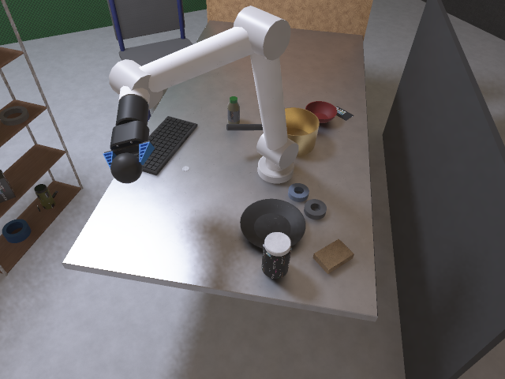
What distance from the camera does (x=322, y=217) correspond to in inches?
47.16

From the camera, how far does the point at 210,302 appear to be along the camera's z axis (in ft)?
5.570

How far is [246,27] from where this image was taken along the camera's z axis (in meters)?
0.890

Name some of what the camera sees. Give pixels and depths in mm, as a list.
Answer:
- bottle (233, 110): 1469 mm

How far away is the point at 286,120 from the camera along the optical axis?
4.851ft

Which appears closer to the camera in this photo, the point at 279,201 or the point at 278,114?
the point at 278,114

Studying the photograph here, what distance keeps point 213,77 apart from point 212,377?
1256 millimetres

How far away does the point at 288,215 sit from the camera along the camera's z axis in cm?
119.4

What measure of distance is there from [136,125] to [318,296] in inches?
24.53

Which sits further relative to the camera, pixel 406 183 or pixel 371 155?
pixel 371 155

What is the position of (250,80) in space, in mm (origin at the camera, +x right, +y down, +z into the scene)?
(-9, -493, 1754)

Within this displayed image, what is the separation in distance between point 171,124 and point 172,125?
0.015 metres

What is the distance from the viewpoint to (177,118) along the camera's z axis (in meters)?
1.515

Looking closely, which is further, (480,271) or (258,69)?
(480,271)

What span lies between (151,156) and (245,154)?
0.330 m

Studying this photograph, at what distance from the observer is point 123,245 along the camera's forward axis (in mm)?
1111

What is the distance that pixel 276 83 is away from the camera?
1.009 m

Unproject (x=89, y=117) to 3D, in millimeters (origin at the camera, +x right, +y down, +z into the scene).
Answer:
(-1096, -486, 2613)
